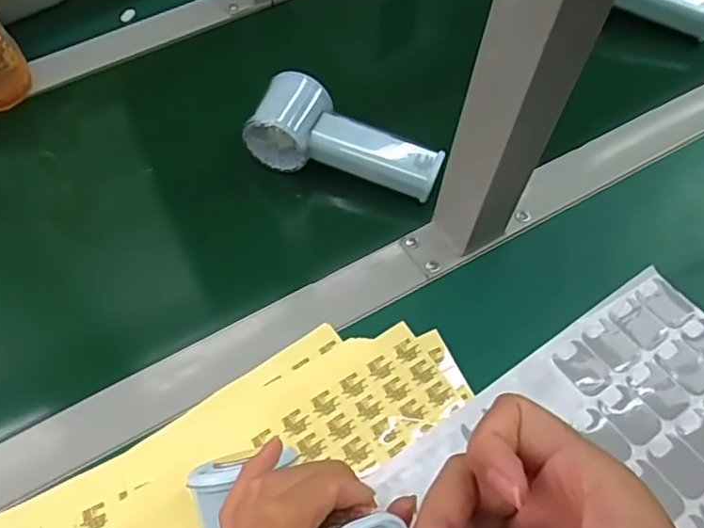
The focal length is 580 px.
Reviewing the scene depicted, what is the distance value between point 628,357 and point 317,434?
20.7 centimetres

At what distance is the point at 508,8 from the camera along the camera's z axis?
28.5 centimetres

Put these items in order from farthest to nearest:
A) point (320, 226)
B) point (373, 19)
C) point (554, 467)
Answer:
point (320, 226) → point (373, 19) → point (554, 467)

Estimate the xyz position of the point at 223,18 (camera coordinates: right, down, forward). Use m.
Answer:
(-0.127, -0.241, 0.561)

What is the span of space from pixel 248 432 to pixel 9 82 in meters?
0.373

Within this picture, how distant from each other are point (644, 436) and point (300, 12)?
571 mm

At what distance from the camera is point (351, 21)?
2.246 ft

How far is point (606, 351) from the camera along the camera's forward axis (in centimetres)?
39.0

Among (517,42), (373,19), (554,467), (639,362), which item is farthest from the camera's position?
(373,19)

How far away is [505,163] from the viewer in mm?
347

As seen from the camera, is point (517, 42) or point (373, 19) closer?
point (517, 42)

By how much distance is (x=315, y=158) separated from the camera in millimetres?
453

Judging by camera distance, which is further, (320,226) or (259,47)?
(320,226)

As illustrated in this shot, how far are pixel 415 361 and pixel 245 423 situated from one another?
117 mm

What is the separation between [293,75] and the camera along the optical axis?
18.06 inches

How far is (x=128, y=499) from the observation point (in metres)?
0.325

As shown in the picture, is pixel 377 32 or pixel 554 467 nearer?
pixel 554 467

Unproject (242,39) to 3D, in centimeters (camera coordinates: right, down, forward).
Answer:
(-13.7, -27.7, 70.5)

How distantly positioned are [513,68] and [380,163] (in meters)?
0.156

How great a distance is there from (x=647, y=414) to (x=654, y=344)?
0.051 m

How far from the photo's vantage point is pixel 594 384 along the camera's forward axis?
0.379 metres

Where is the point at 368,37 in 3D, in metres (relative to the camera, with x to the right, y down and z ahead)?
(0.017, -0.269, 0.693)

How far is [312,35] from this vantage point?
70.6 centimetres
